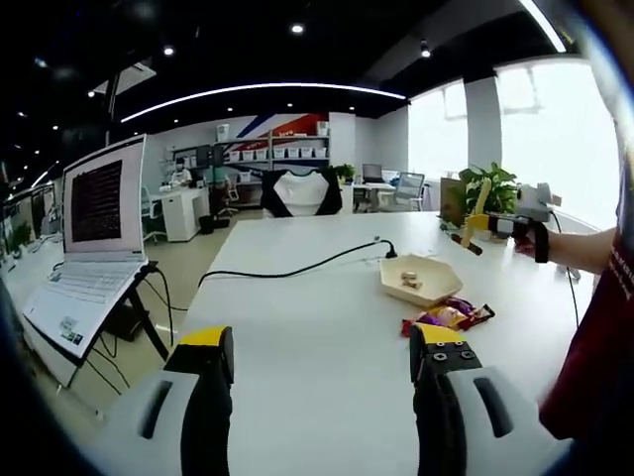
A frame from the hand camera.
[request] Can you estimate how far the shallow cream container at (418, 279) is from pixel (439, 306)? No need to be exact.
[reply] around 0.12 m
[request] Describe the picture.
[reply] In an office, a two-fingered gripper with yellow tips faces a white table holding a cream tray, colorful wrapped snacks and a black cable, with a laptop on a stand at the left and a person's arm at the right.
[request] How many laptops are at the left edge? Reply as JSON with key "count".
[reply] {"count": 1}
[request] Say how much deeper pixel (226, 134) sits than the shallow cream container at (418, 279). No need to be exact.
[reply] around 3.66 m
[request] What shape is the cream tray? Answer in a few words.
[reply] A polygon with angled corners
